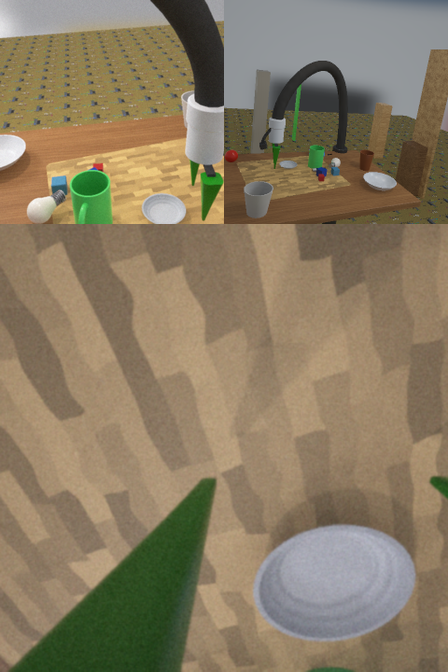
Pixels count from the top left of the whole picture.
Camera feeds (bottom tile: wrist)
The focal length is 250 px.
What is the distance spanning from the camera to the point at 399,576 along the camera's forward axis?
4.76 inches

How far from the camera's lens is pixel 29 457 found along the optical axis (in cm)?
12.9

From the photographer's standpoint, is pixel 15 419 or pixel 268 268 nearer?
pixel 268 268

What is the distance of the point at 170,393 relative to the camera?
11.1 centimetres

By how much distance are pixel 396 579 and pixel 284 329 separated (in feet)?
0.45

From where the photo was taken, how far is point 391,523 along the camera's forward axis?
0.12 m

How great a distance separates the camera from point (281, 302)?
0.09 m

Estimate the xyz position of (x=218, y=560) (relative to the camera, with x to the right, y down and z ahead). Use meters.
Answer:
(-0.002, 0.065, 0.143)

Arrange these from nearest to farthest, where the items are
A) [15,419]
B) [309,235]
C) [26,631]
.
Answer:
[309,235]
[15,419]
[26,631]

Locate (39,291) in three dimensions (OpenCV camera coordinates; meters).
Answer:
(-0.068, -0.059, 0.101)

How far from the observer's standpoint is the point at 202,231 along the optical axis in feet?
0.29

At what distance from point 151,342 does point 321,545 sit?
0.13 m

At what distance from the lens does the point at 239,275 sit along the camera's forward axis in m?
0.09

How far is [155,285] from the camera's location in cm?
9.6

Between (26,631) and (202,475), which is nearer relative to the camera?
(202,475)

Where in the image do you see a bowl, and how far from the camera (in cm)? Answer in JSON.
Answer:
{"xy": [334, 582], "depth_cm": 13.7}

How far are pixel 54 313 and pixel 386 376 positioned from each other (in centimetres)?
13.5

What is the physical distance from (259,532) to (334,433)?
0.07m
